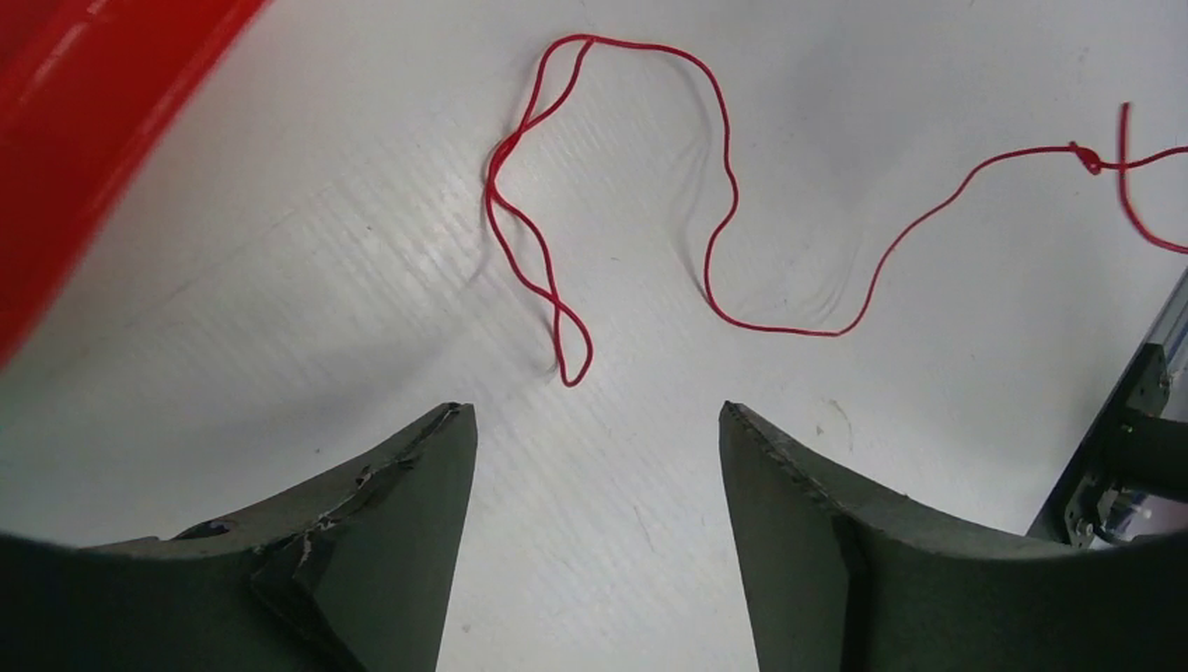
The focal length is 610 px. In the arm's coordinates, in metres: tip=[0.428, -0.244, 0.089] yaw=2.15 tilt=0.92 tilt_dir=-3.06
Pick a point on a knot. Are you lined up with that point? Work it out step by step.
Knot: pixel (1086, 154)
Going straight down, the gripper lands at: (495, 380)
Error right in the image ≈ 0.426 m
Error up in the image ≈ 0.118 m
Image right, in the arm's axes = (cos(yaw), sin(yaw)) = (cos(2.15), sin(2.15)) = (-0.547, 0.837)
Image up, in the arm's axes = (-sin(yaw), cos(yaw)) = (-0.837, -0.547)
Move = error right × image right + error up × image up = 0.426 × (-0.547, 0.837) + 0.118 × (-0.837, -0.547) = (-0.332, 0.292) m
New position = tip + move = (0.428, -0.244) + (-0.332, 0.292) = (0.096, 0.048) m
Distance to move = √((-0.332)² + 0.292²) = 0.442 m
Lined up (within 0.02 m)? 0.442 ≥ 0.02, so no
